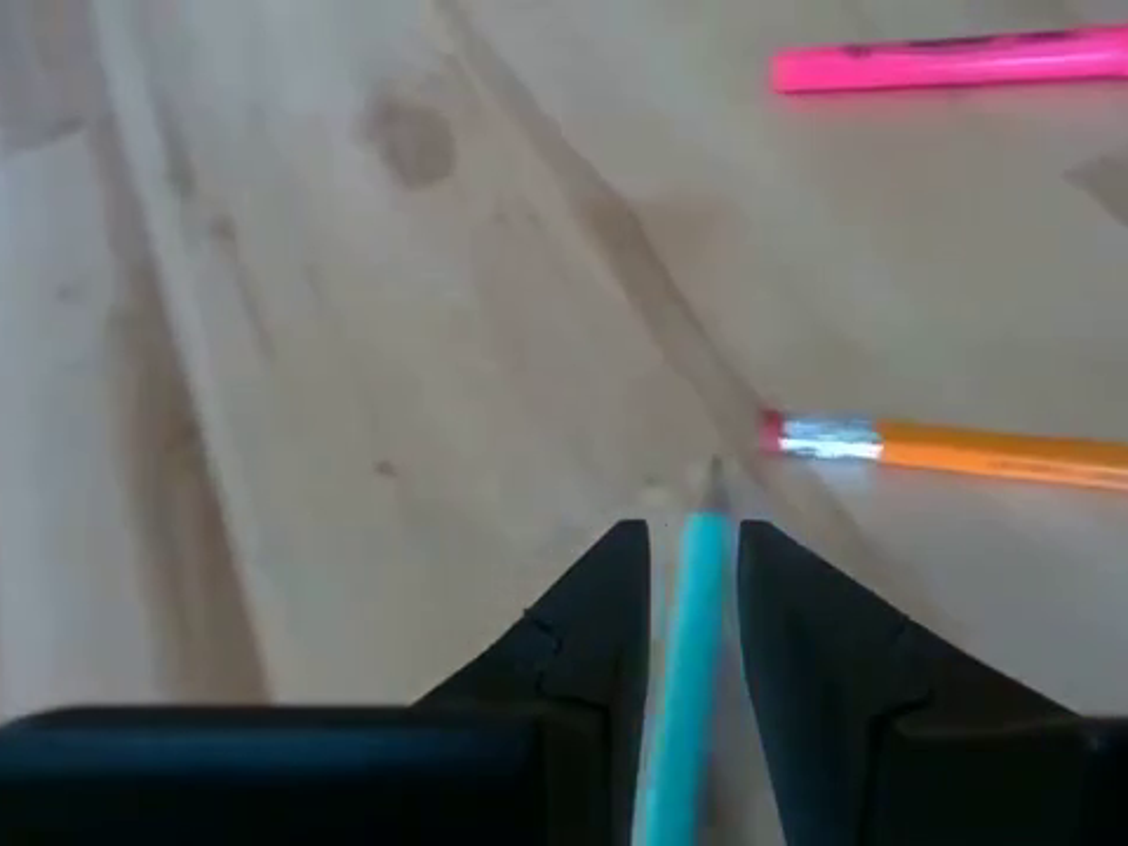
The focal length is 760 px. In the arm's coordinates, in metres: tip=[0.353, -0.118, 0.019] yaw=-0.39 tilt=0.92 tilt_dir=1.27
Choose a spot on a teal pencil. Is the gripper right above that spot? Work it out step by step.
Teal pencil: pixel (685, 670)
Going straight down, the gripper lands at: (707, 603)
Error right in the picture ≈ -0.004 m
Error up in the picture ≈ -0.010 m
Picture right, in the arm's axes = (cos(yaw), sin(yaw)) = (cos(-0.39), sin(-0.39)) = (0.925, -0.380)
Picture up, in the arm's axes = (-sin(yaw), cos(yaw)) = (0.380, 0.925)
Move = error right * picture right + error up * picture up = -0.004 * (0.925, -0.380) + (-0.010) * (0.380, 0.925) = (-0.007, -0.008) m
New position = tip + move = (0.353, -0.118) + (-0.007, -0.008) = (0.346, -0.126) m
Length of the move = sqrt((-0.007)^2 + (-0.008)^2) = 0.011 m
Lined up (within 0.02 m)? 0.011 < 0.02, so yes
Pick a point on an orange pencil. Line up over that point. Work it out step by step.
Orange pencil: pixel (1051, 459)
Going straight down, the gripper lands at: (707, 603)
Error right in the picture ≈ 0.059 m
Error up in the picture ≈ 0.022 m
Picture right, in the arm's axes = (cos(yaw), sin(yaw)) = (cos(-0.39), sin(-0.39)) = (0.925, -0.380)
Picture up, in the arm's axes = (-sin(yaw), cos(yaw)) = (0.380, 0.925)
Move = error right * picture right + error up * picture up = 0.059 * (0.925, -0.380) + 0.022 * (0.380, 0.925) = (0.063, -0.002) m
New position = tip + move = (0.353, -0.118) + (0.063, -0.002) = (0.416, -0.120) m
Length of the move = sqrt(0.063^2 + (-0.002)^2) = 0.063 m
Lined up before moving (within 0.02 m)? 0.063 >= 0.02, so no
